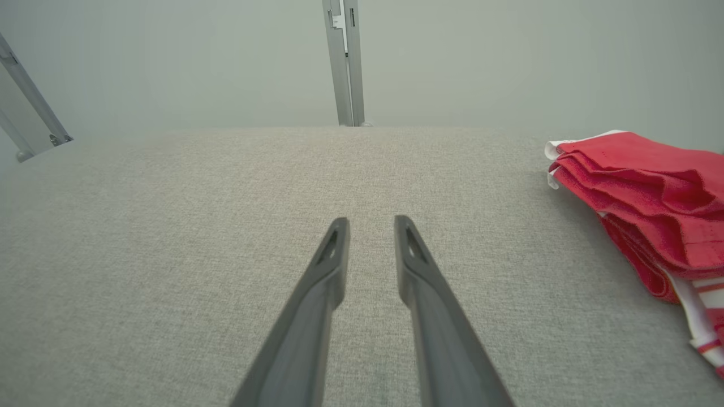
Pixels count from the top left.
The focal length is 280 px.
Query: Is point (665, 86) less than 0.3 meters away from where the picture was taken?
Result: Nope.
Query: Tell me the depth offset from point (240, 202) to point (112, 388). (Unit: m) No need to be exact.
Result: -0.12 meters.
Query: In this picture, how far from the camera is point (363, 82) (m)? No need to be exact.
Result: 0.70 meters.
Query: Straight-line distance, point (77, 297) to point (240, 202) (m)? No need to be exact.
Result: 0.14 meters.
